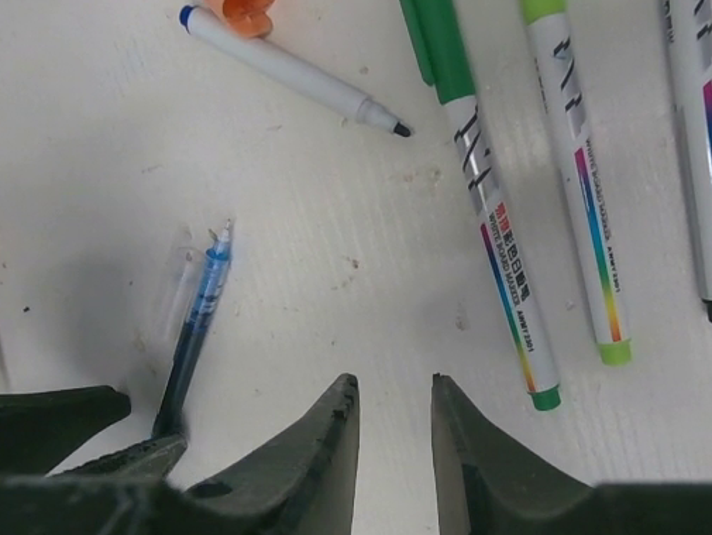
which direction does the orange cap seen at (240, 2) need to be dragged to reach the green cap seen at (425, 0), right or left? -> Right
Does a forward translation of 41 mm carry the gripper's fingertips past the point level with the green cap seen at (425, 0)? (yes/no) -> No
